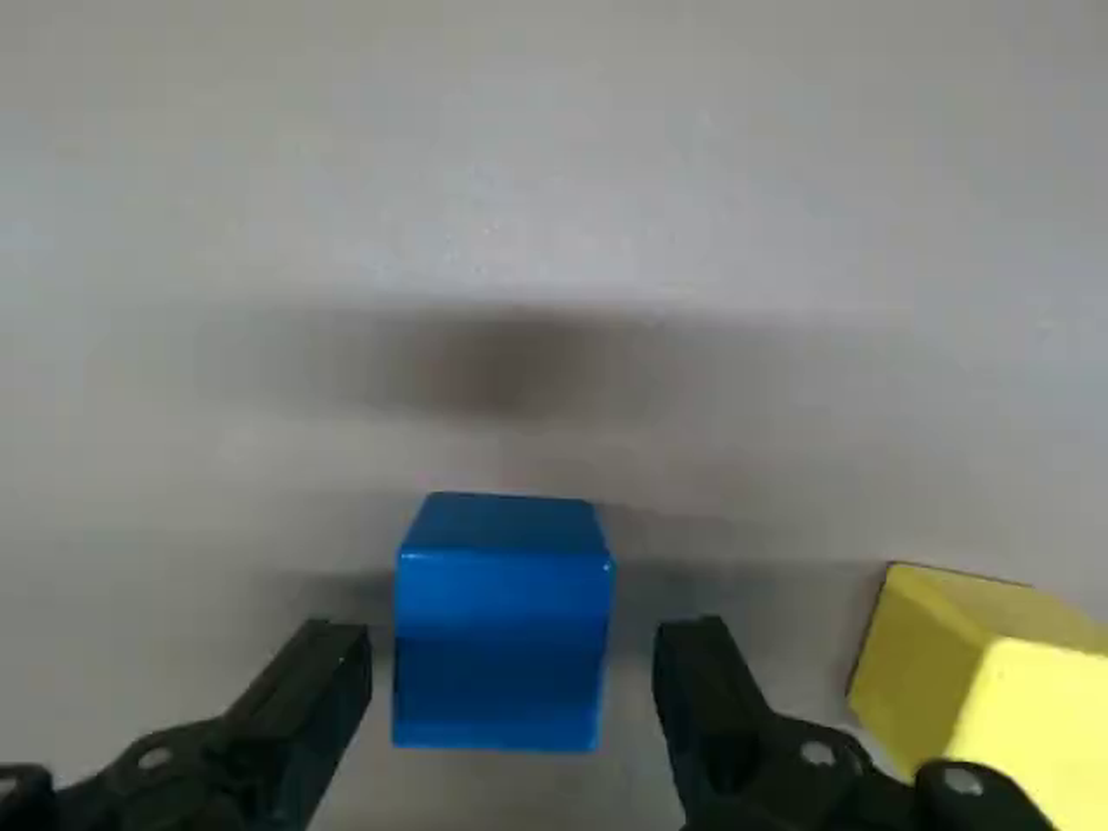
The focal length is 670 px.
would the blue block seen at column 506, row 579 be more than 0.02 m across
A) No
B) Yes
B)
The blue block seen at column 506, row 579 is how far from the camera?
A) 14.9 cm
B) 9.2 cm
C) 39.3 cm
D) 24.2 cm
A)
